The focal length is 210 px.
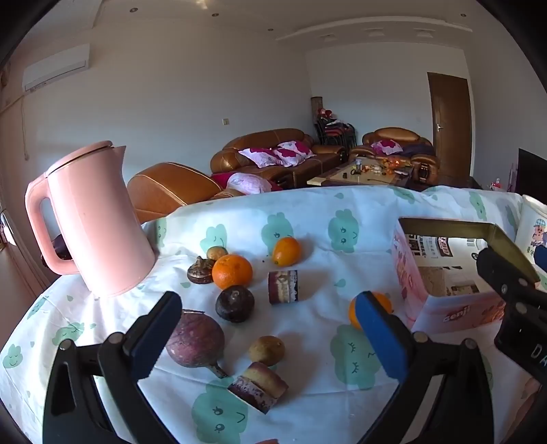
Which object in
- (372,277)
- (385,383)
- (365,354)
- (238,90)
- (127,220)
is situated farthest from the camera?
(238,90)

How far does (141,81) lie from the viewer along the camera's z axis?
1504 mm

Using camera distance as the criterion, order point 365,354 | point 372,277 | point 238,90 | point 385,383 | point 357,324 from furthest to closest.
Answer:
point 238,90 → point 372,277 → point 357,324 → point 365,354 → point 385,383

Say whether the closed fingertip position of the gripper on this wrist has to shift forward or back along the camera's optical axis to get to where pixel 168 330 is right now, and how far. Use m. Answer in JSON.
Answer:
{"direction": "back", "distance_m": 0.046}

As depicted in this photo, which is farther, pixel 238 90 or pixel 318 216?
pixel 238 90

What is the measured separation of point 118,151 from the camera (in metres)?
0.232

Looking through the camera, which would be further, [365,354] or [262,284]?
[262,284]

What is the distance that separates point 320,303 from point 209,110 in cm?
277.2

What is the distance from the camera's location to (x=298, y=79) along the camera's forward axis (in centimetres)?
339.9

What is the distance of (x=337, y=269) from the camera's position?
238 mm

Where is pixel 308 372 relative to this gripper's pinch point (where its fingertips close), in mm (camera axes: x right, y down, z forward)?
(33, 75, 6)

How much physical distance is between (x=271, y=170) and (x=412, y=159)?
2235mm

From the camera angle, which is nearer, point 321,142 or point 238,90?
point 238,90

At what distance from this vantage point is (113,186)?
0.228m

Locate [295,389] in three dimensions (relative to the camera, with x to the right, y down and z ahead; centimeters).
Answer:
(2.1, 11.8, 12.4)

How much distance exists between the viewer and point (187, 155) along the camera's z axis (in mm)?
2247

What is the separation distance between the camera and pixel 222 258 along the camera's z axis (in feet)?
0.785

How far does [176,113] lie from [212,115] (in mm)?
513

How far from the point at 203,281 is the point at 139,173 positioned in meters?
1.256

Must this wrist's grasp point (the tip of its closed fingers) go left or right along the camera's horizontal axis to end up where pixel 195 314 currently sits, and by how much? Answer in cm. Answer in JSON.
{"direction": "left", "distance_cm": 5.7}

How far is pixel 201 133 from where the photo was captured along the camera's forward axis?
2.304 m

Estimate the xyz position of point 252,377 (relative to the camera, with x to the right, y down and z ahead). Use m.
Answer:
(-0.010, 0.095, 0.114)

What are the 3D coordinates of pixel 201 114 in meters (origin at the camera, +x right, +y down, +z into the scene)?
(-0.826, -1.484, 2.218)

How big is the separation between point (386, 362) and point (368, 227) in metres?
0.237

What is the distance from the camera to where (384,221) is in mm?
264

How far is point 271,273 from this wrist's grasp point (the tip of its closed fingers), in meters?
0.076

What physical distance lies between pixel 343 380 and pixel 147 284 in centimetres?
27.1
